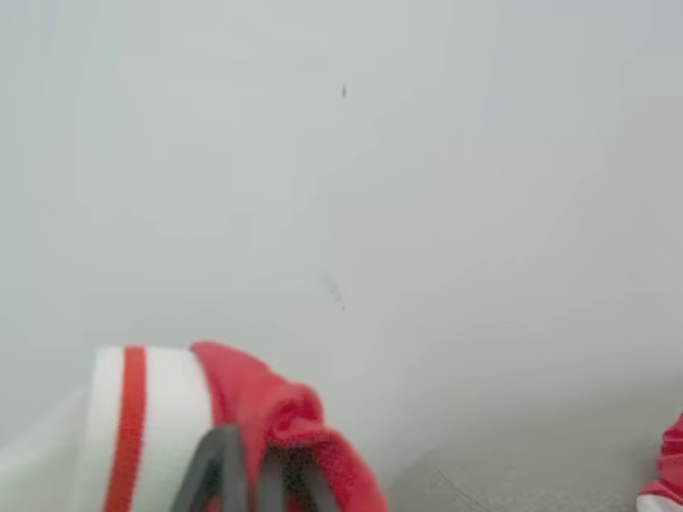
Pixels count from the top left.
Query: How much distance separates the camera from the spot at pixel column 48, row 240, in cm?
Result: About 51.6 centimetres.
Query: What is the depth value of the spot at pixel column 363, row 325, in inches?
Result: About 28.9 inches.
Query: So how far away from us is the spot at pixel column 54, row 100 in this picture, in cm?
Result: About 49.5 centimetres.
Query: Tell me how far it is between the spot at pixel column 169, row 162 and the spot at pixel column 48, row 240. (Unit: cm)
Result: About 10.6 centimetres.
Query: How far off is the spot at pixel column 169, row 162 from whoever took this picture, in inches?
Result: About 22.1 inches.
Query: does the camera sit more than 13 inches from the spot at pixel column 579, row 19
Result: Yes.
